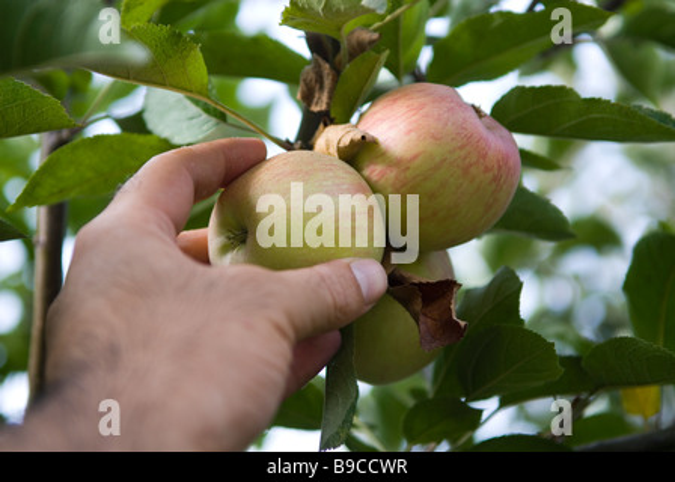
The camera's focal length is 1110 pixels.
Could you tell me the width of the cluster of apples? Maybe 12.8 cm.
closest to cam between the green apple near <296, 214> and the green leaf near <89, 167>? The closer one is the green apple.
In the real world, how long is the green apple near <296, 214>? Probably 6.6 cm.
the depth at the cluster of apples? Roughly 43.9 cm from the viewpoint.
